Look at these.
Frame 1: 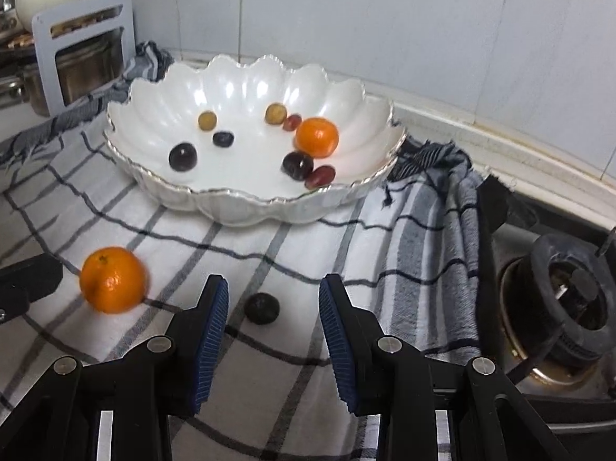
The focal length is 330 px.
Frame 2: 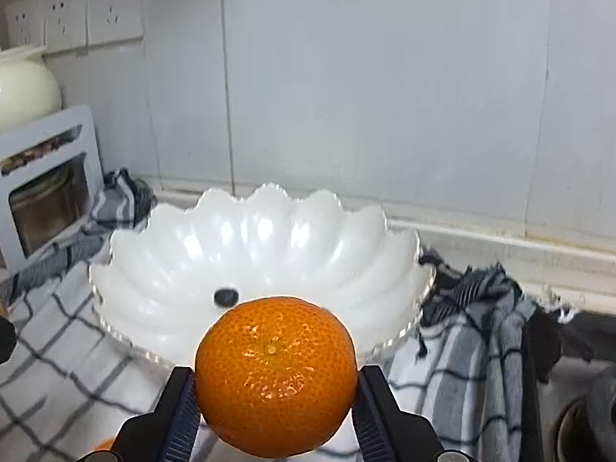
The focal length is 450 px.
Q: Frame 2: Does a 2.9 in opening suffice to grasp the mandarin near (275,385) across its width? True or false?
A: true
